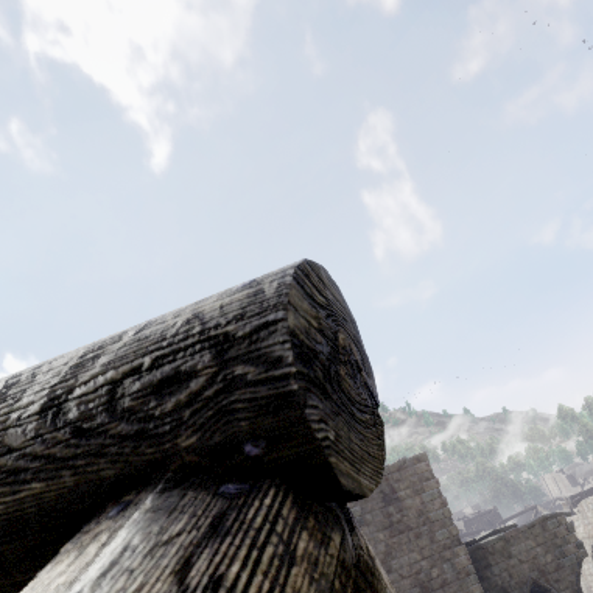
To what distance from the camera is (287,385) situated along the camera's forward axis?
693mm

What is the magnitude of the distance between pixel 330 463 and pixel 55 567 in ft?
1.24

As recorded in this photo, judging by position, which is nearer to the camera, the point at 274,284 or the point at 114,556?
the point at 114,556

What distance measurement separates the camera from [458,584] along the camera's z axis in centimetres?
1837

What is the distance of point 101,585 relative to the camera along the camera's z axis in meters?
0.52

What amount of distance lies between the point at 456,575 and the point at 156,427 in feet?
72.8

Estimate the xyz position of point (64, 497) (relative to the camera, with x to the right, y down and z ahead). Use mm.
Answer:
(-364, 325, 802)

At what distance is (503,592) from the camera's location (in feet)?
63.1

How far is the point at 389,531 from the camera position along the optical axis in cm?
1934

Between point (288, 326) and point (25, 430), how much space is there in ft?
1.62

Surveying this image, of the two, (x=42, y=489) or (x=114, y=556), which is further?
(x=42, y=489)

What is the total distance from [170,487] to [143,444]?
0.08m

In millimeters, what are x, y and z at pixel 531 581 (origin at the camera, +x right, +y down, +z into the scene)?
(10420, 12655, 19432)

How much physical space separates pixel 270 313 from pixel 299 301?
0.07 meters

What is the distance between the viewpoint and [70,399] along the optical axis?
0.85 metres

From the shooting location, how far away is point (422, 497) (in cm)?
2008

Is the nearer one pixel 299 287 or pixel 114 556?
pixel 114 556

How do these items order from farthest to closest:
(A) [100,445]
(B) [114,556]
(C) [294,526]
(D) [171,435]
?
(A) [100,445] > (D) [171,435] > (C) [294,526] > (B) [114,556]

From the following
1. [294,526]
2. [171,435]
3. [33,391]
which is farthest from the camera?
[33,391]

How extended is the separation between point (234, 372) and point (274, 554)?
10.4 inches

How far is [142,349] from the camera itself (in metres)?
0.85

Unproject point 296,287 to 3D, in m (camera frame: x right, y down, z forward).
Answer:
(0.00, -0.01, 0.81)

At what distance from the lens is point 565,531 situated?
20.6m
